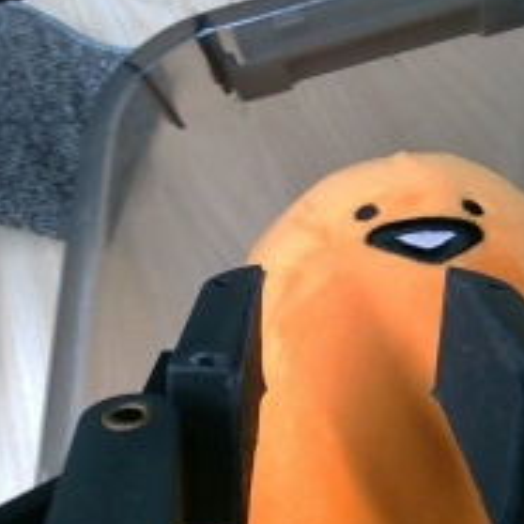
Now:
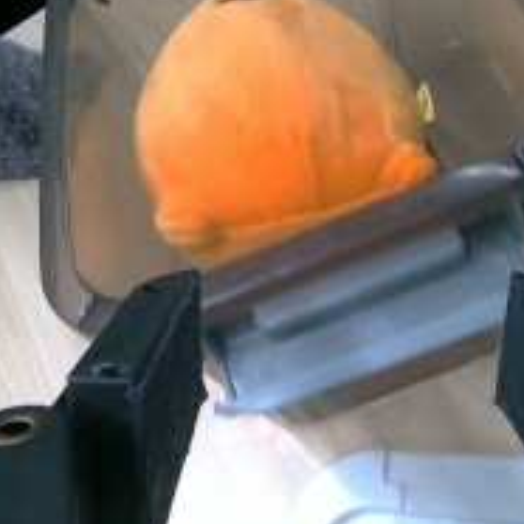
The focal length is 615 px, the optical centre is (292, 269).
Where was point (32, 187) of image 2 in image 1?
[65, 254]
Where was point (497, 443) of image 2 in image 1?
out of view
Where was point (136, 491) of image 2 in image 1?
on the gripper
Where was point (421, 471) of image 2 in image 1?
out of view
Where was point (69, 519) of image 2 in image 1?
on the gripper
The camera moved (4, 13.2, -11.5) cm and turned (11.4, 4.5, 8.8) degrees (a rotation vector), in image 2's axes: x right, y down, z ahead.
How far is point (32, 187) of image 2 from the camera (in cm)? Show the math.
In image 1: (65, 254)
Lens distortion: small
Without the rotation = (65, 254) rotated by (-11.4, -4.5, -8.8) degrees = (13, 420)
Parallax in y = 420 - 187 = 233 px
Pixels from centre = 420 - 269 = 151 px
Depth = (focal length · move down - pixels from centre · move ahead) / parallax = (615 · 13.2 - 151 · (-11.5)) / 233 = (8118 - (-1736.5)) / 233 = 9854.5 / 233 = 42.3 cm
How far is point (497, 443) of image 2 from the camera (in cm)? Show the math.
In image 1: out of view, so can't triangulate
Estimated depth ≈ 23.5 cm
